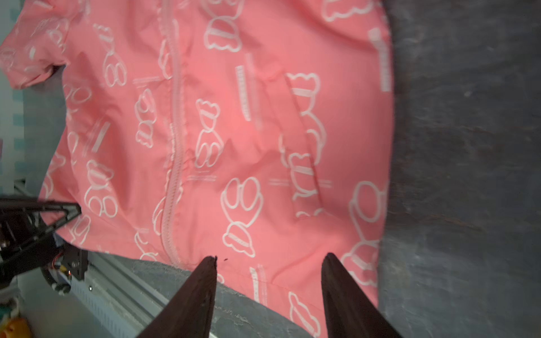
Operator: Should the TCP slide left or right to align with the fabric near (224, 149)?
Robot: left
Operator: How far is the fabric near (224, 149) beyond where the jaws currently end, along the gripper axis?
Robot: ~10.1 centimeters
